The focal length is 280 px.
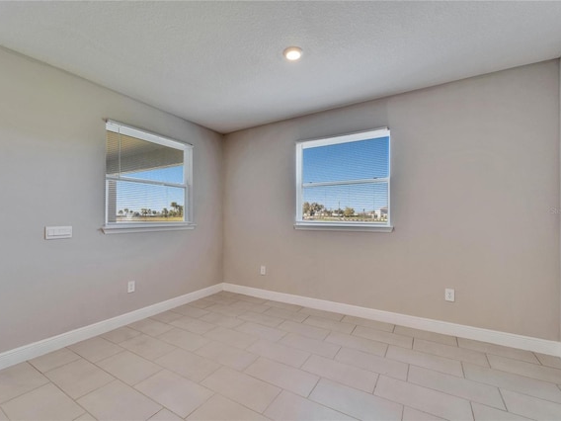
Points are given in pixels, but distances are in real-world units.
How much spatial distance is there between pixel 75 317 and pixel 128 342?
541 millimetres

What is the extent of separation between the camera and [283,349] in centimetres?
245

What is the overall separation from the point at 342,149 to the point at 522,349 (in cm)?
254

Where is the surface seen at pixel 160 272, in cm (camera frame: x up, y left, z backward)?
(-74, 145, -332)

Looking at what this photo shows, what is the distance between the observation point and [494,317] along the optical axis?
103 inches

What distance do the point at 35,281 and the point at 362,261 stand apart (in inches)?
123

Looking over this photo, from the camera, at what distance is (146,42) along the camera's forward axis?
2048mm

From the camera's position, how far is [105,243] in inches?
108

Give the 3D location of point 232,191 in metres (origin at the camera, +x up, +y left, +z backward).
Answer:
(0.29, 0.74, -4.25)

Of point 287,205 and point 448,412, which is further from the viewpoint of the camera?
point 287,205

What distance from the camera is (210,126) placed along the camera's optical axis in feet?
13.2

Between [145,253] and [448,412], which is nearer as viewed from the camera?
[448,412]

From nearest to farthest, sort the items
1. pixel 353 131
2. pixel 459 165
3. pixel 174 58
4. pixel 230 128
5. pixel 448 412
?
pixel 448 412
pixel 174 58
pixel 459 165
pixel 353 131
pixel 230 128

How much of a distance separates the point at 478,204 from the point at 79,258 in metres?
3.73

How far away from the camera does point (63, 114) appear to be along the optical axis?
2.43 metres

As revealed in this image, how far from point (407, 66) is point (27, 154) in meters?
3.27

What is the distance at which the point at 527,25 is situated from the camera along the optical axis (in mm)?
1971

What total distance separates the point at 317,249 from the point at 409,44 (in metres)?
2.28

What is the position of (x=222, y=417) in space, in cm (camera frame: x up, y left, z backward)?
(-120, 34, -161)

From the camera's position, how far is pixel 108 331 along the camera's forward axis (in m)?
2.72

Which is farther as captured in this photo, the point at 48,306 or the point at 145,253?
the point at 145,253

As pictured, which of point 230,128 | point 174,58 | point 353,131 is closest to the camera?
point 174,58

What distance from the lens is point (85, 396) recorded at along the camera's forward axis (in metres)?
1.75
